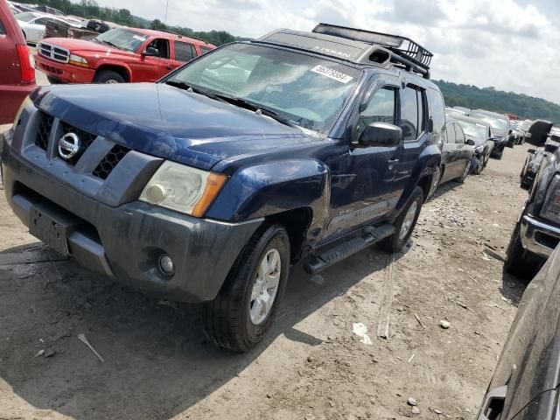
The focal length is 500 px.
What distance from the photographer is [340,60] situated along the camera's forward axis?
3963mm

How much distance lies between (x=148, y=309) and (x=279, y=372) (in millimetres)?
986

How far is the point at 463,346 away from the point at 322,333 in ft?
3.85

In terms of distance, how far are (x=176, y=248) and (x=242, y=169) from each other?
0.51 metres

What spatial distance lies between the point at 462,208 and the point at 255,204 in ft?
24.0

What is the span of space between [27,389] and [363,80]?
116 inches

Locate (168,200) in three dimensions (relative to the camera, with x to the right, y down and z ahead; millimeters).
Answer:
(-540, -44, 2430)

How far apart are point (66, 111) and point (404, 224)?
3899 mm

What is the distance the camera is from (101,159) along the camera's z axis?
2561mm

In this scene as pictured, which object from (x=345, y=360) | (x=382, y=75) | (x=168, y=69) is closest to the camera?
(x=345, y=360)

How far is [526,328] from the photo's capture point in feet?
6.81

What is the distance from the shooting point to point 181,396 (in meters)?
2.63

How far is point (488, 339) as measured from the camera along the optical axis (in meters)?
4.11

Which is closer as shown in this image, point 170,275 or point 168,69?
point 170,275

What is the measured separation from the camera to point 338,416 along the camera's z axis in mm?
2768

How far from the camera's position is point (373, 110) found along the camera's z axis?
394 cm

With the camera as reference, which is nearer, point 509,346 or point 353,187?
point 509,346

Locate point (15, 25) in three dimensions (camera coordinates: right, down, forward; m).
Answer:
(-2.74, -1.91, 5.20)

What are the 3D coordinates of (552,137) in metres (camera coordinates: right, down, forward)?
(3.19, -0.84, 5.87)

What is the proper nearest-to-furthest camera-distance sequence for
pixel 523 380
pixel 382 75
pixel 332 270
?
1. pixel 523 380
2. pixel 382 75
3. pixel 332 270

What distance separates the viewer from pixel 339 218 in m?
3.72

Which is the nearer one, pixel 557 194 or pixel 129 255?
pixel 129 255

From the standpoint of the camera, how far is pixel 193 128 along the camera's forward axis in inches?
106
